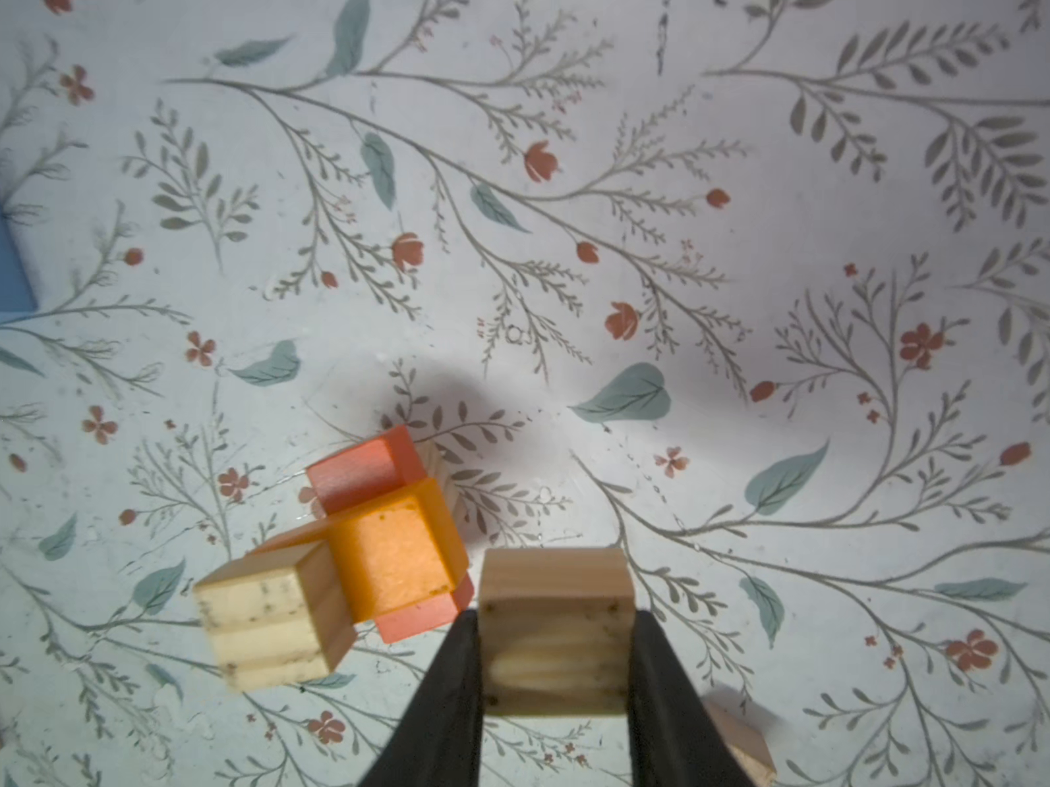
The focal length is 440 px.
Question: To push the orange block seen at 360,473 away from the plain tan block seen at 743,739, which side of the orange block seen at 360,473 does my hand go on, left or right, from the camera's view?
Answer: right

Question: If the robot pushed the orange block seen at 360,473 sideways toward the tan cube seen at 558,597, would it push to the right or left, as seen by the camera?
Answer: right

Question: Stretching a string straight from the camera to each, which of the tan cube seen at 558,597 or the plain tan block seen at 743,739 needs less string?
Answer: the tan cube

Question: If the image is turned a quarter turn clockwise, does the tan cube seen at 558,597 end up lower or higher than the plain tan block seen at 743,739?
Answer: higher

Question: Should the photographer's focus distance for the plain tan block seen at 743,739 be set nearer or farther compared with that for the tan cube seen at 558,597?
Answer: farther

